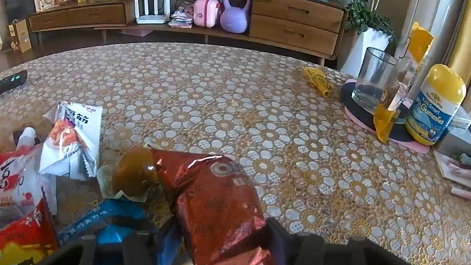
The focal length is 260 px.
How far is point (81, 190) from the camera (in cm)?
19.9
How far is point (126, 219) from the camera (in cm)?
15.6
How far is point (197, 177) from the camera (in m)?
0.128
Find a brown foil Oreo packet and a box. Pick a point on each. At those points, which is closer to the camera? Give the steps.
Brown foil Oreo packet: at (212, 196), depth ~ 12.0 cm
Box: at (20, 42), depth ~ 158.9 cm
Comparison: 12.0 < 158.9
Closer: brown foil Oreo packet
